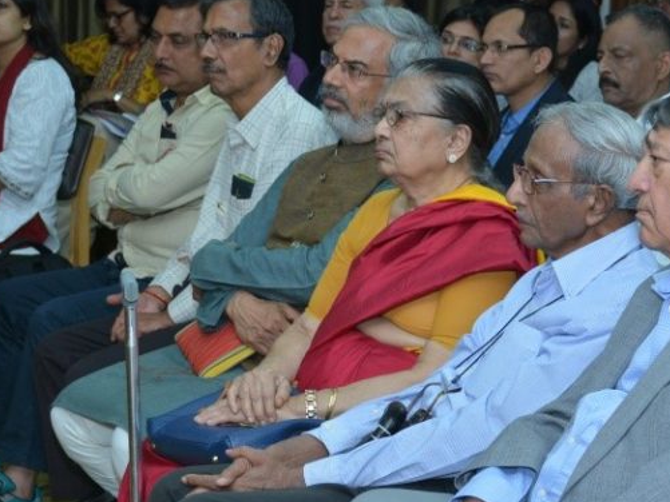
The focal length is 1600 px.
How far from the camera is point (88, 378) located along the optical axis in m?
3.56

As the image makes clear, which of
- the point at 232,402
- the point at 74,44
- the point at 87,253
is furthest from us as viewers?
the point at 74,44

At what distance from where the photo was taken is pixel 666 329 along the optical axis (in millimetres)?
2386

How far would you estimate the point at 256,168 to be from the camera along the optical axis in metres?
3.96

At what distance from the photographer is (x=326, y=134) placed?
396 centimetres

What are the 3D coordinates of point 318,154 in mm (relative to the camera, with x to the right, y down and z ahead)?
(-37, -225, 3720)

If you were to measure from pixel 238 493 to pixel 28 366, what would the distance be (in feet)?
5.18

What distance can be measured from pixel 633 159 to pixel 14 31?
283 centimetres

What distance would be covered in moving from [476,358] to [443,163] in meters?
0.51

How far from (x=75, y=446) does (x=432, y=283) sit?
3.39ft

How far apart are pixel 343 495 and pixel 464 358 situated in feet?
1.13

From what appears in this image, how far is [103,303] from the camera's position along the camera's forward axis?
418 centimetres

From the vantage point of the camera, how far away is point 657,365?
2299mm

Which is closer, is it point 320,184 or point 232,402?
point 232,402

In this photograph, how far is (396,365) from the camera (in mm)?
3065

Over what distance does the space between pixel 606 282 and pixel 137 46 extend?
4.00 meters

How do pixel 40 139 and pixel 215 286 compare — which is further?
pixel 40 139

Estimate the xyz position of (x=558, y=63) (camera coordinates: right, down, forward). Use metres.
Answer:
(0.75, -0.63, 5.39)

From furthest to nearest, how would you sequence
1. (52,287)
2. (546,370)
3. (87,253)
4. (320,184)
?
(87,253) → (52,287) → (320,184) → (546,370)

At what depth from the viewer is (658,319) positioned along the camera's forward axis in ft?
7.93

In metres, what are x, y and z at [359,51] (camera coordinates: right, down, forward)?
(0.06, -0.46, 3.68)

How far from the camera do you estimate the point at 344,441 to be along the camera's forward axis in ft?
9.20

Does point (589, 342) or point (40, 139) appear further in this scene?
point (40, 139)
